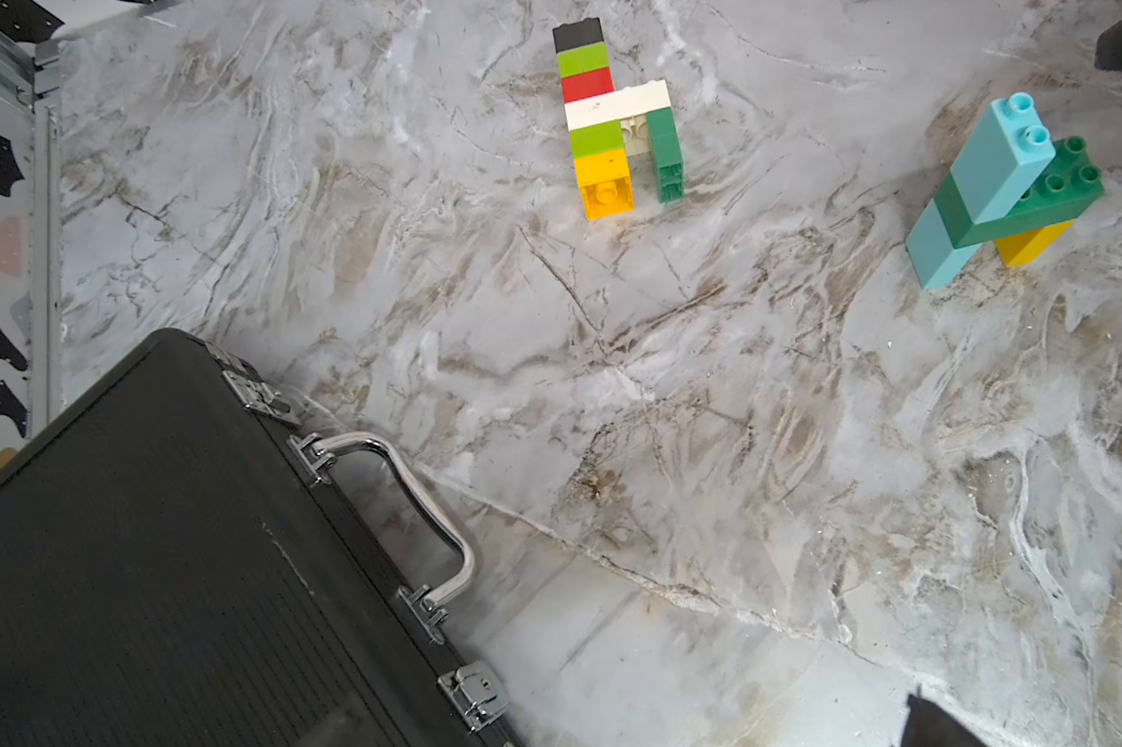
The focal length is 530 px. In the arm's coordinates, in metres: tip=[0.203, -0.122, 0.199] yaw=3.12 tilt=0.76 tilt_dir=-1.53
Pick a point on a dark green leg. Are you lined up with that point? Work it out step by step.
Dark green leg: pixel (666, 152)
Spot straight below the gripper: (657, 643)
Gap right in the image ~ 0.010 m
Gap up in the image ~ 0.258 m
Image right, in the arm's axes = (cos(yaw), sin(yaw)) = (cos(3.12), sin(3.12)) = (-1.000, 0.022)
Image up, in the arm's axes = (-sin(yaw), cos(yaw)) = (-0.022, -1.000)
Move = gap right * image right + gap up * image up = 0.010 * (-1.000, 0.022) + 0.258 * (-0.022, -1.000) = (-0.016, -0.258) m
New position = tip + move = (0.203, -0.122) + (-0.016, -0.258) = (0.187, -0.380) m
Length of the move = sqrt((-0.016)**2 + (-0.258)**2) = 0.258 m
Lined up (within 0.02 m)? 0.258 >= 0.02, so no
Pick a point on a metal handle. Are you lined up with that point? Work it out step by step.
Metal handle: pixel (439, 522)
Spot straight below the gripper: (657, 643)
Gap right in the image ~ -0.119 m
Gap up in the image ~ 0.059 m
Image right, in the arm's axes = (cos(yaw), sin(yaw)) = (cos(3.12), sin(3.12)) = (-1.000, 0.022)
Image up, in the arm's axes = (-sin(yaw), cos(yaw)) = (-0.022, -1.000)
Move = gap right * image right + gap up * image up = -0.119 * (-1.000, 0.022) + 0.059 * (-0.022, -1.000) = (0.118, -0.062) m
New position = tip + move = (0.203, -0.122) + (0.118, -0.062) = (0.321, -0.184) m
Length of the move = sqrt(0.118**2 + (-0.062)**2) = 0.133 m
Lined up (within 0.02 m)? 0.133 >= 0.02, so no
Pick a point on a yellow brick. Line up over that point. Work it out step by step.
Yellow brick: pixel (1033, 245)
Spot straight below the gripper: (657, 643)
Gap right in the image ~ 0.209 m
Gap up in the image ~ 0.193 m
Image right, in the arm's axes = (cos(yaw), sin(yaw)) = (cos(3.12), sin(3.12)) = (-1.000, 0.022)
Image up, in the arm's axes = (-sin(yaw), cos(yaw)) = (-0.022, -1.000)
Move = gap right * image right + gap up * image up = 0.209 * (-1.000, 0.022) + 0.193 * (-0.022, -1.000) = (-0.213, -0.188) m
New position = tip + move = (0.203, -0.122) + (-0.213, -0.188) = (-0.010, -0.310) m
Length of the move = sqrt((-0.213)**2 + (-0.188)**2) = 0.284 m
Lined up before moving (within 0.02 m)? 0.284 >= 0.02, so no
